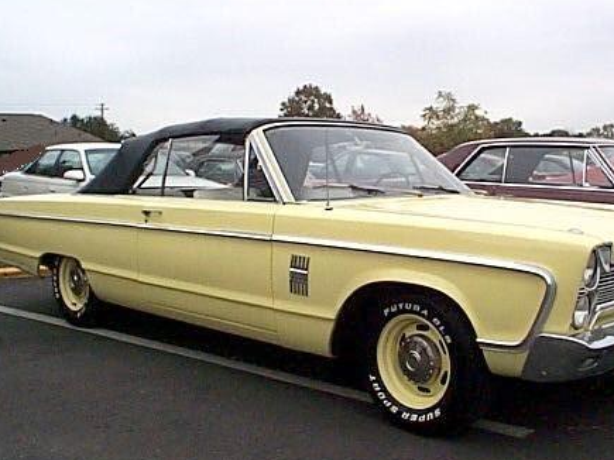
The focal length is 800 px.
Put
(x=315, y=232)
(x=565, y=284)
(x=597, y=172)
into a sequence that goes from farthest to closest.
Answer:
(x=597, y=172)
(x=315, y=232)
(x=565, y=284)

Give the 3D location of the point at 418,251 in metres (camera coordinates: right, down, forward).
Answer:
(0.54, 0.11, 3.87)

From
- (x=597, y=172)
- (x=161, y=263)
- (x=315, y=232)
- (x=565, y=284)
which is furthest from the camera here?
(x=597, y=172)

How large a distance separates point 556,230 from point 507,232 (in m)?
0.23

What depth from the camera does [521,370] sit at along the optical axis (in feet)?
11.7

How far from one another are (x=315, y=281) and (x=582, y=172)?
13.8 ft

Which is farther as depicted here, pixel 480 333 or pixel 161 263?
pixel 161 263

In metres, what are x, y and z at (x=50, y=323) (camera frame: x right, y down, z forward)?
(-2.12, 0.77, 6.81)

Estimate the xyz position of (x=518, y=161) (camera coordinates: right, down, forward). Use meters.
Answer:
(2.16, -0.70, 8.06)

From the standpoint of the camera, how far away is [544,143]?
7.99 m

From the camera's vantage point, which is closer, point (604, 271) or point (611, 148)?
point (604, 271)

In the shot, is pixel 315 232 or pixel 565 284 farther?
pixel 315 232

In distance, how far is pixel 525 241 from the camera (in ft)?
11.6

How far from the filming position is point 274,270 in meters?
4.53

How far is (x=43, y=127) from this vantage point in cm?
4884

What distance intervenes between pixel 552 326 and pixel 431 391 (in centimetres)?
82

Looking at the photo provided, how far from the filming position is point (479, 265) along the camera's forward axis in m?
3.63

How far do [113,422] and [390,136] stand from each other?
2.56m

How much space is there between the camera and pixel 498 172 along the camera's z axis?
8155 millimetres

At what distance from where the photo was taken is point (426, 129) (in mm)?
41787

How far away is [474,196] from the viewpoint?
5127 millimetres

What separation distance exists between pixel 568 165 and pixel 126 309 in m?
4.36

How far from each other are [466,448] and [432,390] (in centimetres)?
32
